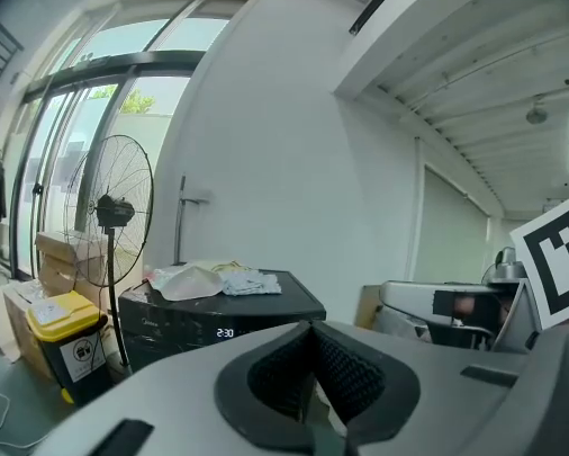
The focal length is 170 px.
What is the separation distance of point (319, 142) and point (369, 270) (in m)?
1.148

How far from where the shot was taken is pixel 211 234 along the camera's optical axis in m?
1.056

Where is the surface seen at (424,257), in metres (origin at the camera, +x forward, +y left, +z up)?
(1.650, -1.704, -0.337)

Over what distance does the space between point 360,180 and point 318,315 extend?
1.212 metres

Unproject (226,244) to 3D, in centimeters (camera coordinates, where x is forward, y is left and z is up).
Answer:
(107.9, 37.4, -10.5)

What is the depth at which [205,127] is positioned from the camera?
3.377ft

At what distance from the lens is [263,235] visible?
1134mm

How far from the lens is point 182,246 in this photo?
101.0 centimetres

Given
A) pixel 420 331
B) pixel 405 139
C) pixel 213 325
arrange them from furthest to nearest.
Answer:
pixel 405 139
pixel 420 331
pixel 213 325

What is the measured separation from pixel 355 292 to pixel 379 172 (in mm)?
1094

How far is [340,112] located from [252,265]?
4.650ft

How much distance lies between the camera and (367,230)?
4.370 ft

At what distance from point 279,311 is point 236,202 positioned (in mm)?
827

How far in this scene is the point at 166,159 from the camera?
97.2cm

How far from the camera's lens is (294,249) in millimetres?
1184

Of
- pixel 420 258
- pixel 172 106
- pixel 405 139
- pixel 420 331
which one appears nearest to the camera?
pixel 420 331

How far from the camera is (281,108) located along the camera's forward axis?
1145 mm

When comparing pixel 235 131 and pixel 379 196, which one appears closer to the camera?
pixel 235 131

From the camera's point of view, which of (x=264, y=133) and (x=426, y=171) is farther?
(x=426, y=171)

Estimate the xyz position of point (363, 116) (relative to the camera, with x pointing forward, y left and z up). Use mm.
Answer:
(1321, -695, 1043)

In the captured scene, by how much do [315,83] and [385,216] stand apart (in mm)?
1318

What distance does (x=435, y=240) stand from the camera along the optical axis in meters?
1.726

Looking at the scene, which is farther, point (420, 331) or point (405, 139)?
point (405, 139)
